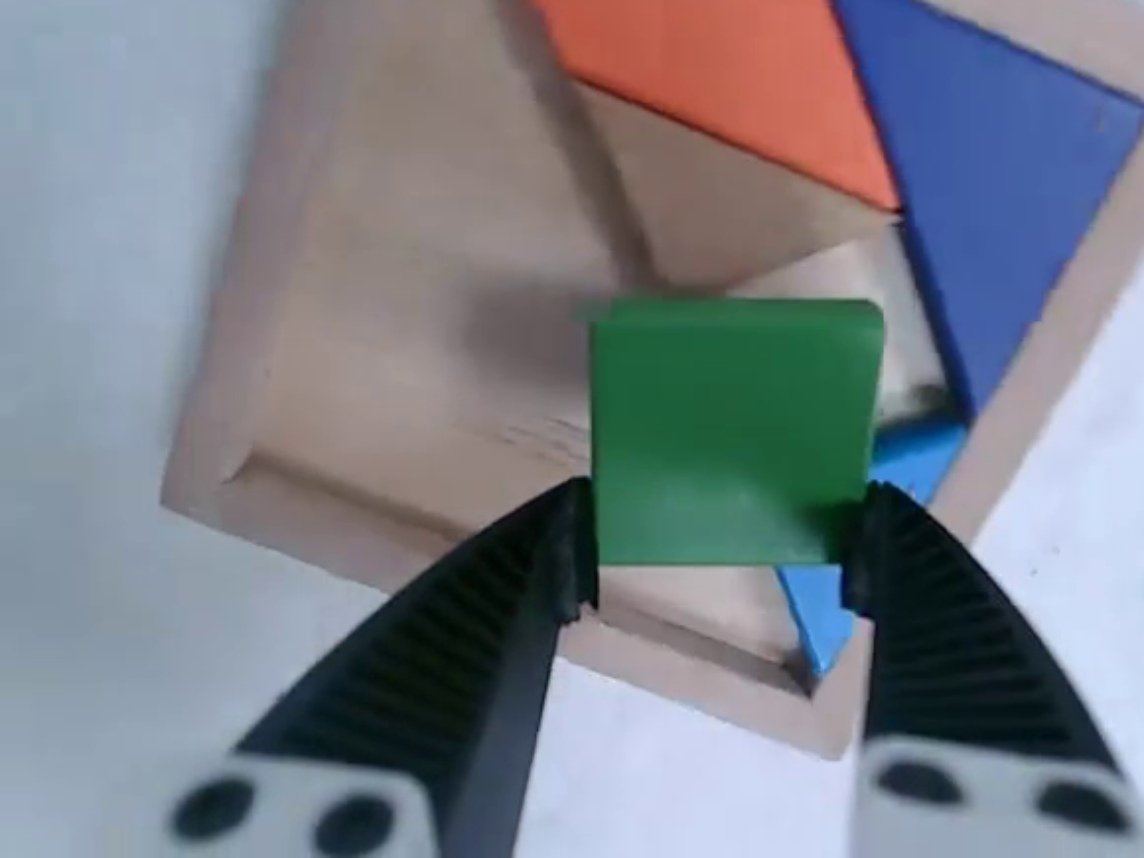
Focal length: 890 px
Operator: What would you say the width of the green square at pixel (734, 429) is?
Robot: I'd estimate 3.6 centimeters.
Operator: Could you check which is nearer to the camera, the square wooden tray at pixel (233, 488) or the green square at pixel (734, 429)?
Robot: That would be the green square.
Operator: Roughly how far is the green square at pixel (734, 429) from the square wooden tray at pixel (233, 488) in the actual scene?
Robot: About 8.4 centimeters apart.
